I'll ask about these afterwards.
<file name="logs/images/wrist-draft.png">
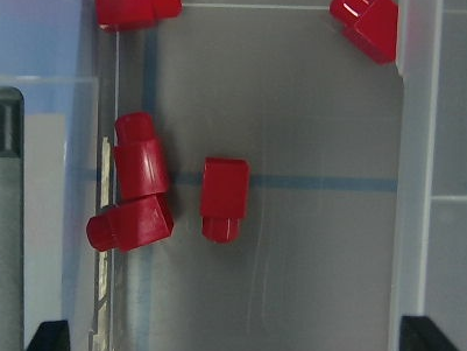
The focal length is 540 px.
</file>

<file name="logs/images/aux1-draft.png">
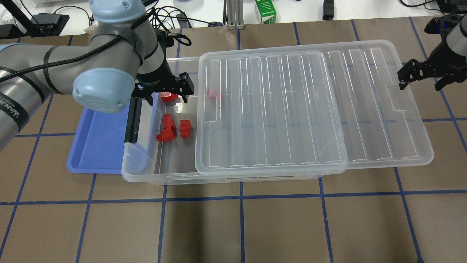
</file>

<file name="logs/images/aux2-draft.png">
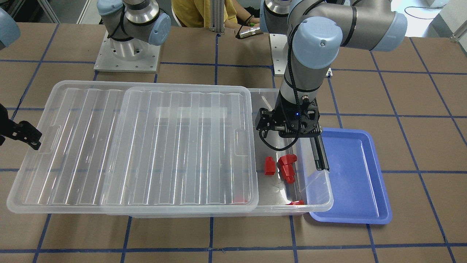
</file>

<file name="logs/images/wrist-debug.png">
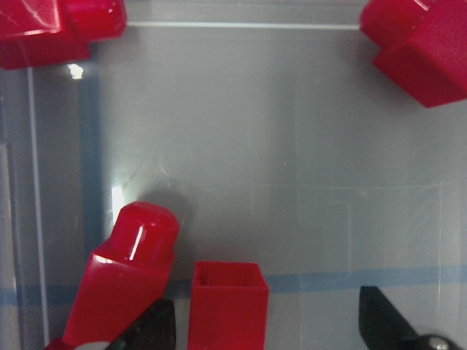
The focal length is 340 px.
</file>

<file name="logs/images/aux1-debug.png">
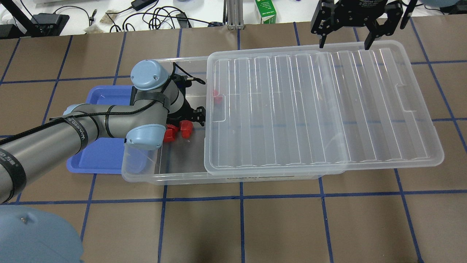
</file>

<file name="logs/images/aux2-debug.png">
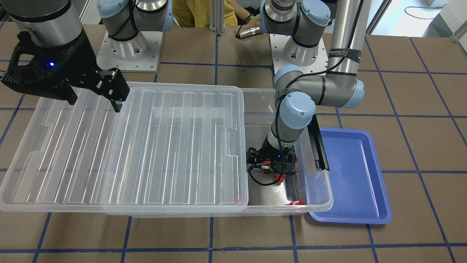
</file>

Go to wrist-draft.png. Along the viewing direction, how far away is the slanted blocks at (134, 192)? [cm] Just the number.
36.2
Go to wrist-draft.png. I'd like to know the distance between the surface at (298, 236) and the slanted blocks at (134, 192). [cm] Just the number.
13.1
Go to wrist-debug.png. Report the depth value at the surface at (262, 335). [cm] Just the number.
13.7
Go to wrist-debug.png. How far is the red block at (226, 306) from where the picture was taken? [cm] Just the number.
13.4
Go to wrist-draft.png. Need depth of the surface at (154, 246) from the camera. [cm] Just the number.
40.9
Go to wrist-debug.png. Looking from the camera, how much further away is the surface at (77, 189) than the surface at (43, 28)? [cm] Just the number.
4.0
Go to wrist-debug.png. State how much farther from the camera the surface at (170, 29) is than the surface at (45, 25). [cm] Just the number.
4.1
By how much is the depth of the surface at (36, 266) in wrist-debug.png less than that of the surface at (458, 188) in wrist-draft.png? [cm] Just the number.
25.3
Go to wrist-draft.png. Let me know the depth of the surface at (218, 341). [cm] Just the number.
42.2
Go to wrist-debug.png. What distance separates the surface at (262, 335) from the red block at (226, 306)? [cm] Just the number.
1.9
